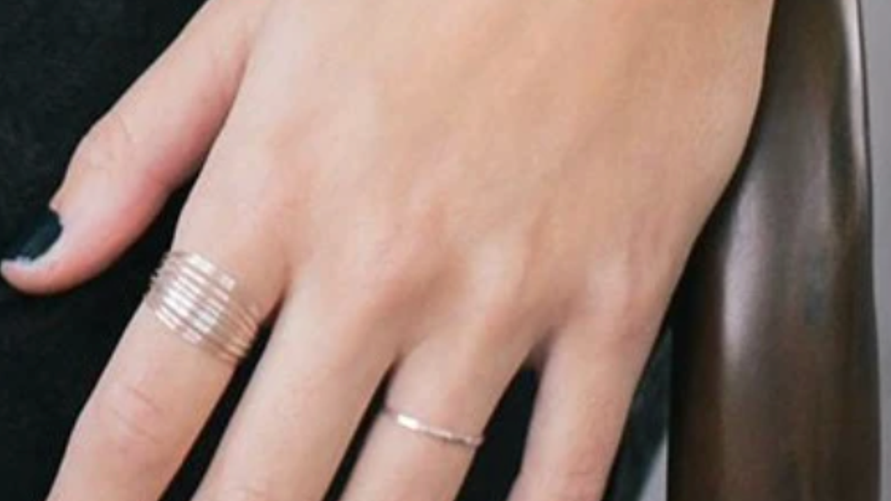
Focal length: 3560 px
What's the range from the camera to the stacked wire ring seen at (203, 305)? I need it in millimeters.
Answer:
555 mm
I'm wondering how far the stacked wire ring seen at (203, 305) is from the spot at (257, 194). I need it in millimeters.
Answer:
19 mm
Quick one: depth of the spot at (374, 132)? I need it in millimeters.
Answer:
554 mm
